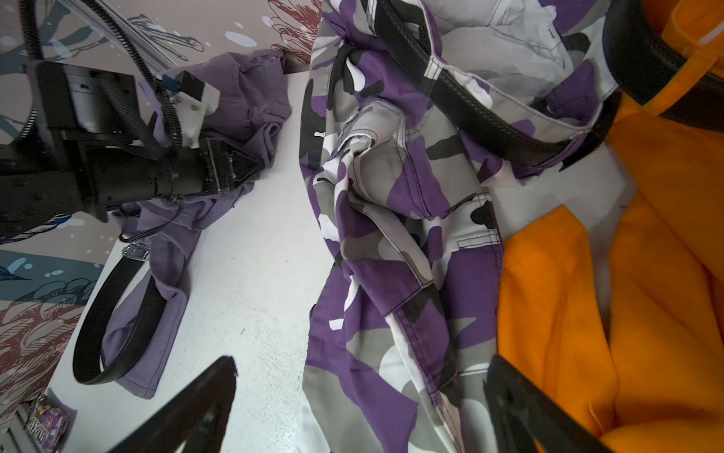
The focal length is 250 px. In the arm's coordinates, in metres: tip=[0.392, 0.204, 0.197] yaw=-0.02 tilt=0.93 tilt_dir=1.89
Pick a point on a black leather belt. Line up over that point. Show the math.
Black leather belt: pixel (645, 63)
Spot straight below the gripper: (419, 355)
Gap right in the image: about 0.170 m
Gap up in the image: about 0.171 m
Image right, in the arm's axes = (cos(yaw), sin(yaw)) = (cos(-0.02), sin(-0.02)) = (1.000, -0.020)
Image up, in the arm's axes = (-sin(yaw), cos(yaw)) = (0.020, 1.000)
Move = gap right * image right + gap up * image up = 0.170 * (1.000, -0.020) + 0.171 * (0.020, 1.000) = (0.173, 0.168) m
Goal = tip + move = (0.392, 0.204) + (0.173, 0.168) = (0.565, 0.372) m
Length of the move = sqrt(0.173^2 + 0.168^2) = 0.241 m
Lined up already (within 0.02 m)? 0.241 >= 0.02, so no
